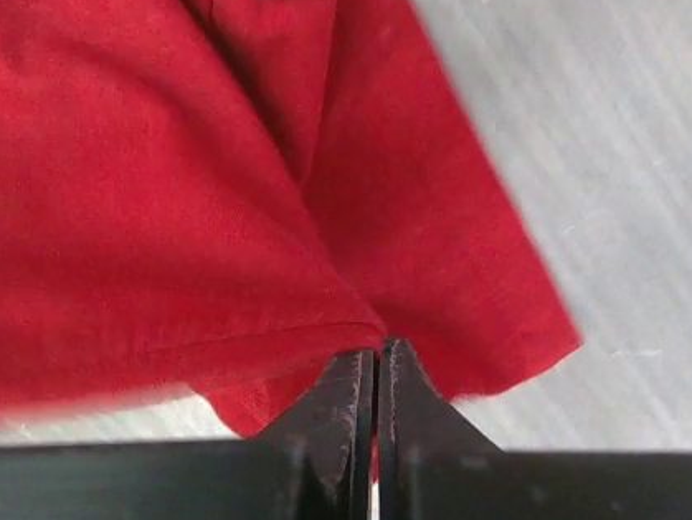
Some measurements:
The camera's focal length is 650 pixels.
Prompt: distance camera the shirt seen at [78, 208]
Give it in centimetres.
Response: approx. 20.2 centimetres

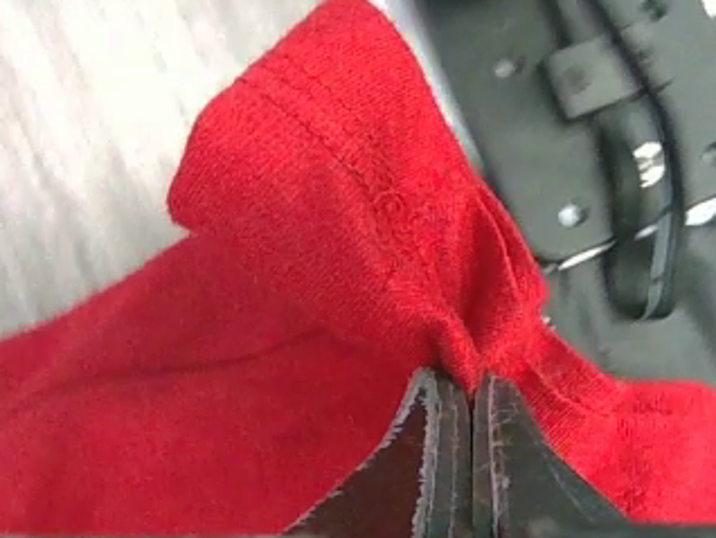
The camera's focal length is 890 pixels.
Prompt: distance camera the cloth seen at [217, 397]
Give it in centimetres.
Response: approx. 19.3 centimetres

